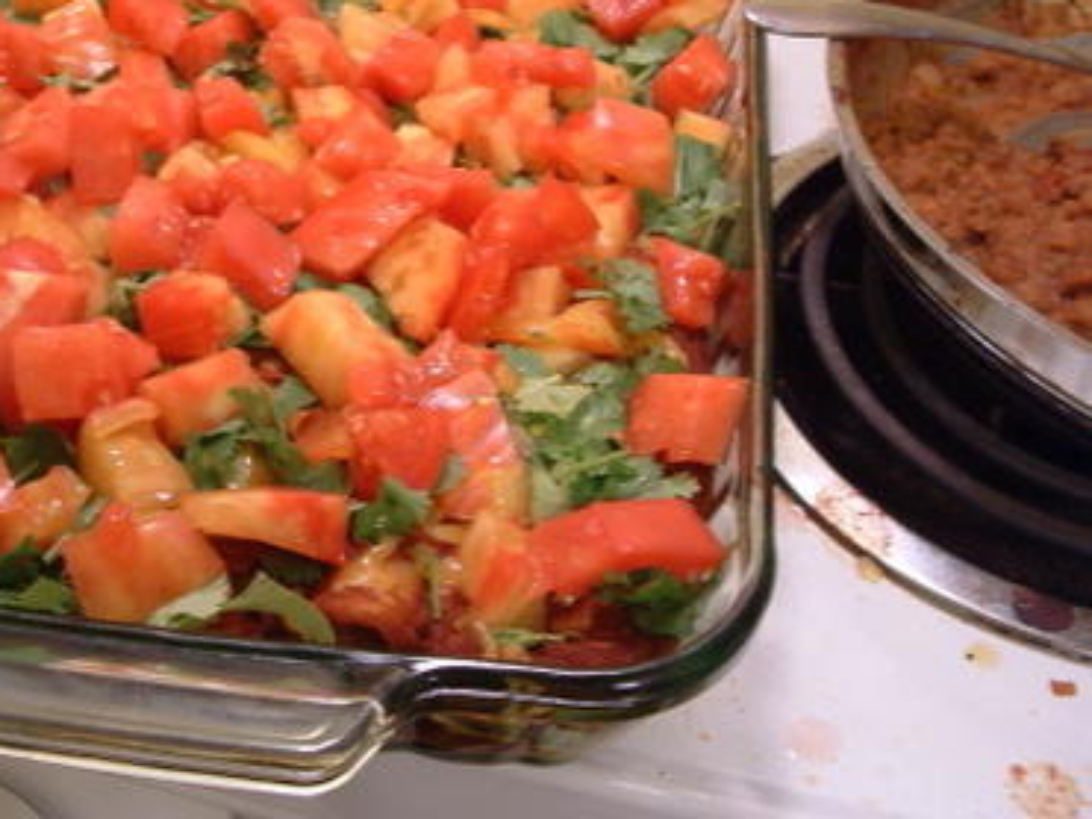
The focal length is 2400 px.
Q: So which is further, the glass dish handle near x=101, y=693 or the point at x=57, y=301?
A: the point at x=57, y=301
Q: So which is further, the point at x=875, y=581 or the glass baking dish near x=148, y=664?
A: the point at x=875, y=581
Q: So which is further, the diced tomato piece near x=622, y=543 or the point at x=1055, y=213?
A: the point at x=1055, y=213
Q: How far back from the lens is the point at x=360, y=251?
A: approximately 0.607m
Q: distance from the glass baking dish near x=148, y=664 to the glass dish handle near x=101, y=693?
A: approximately 0.011m
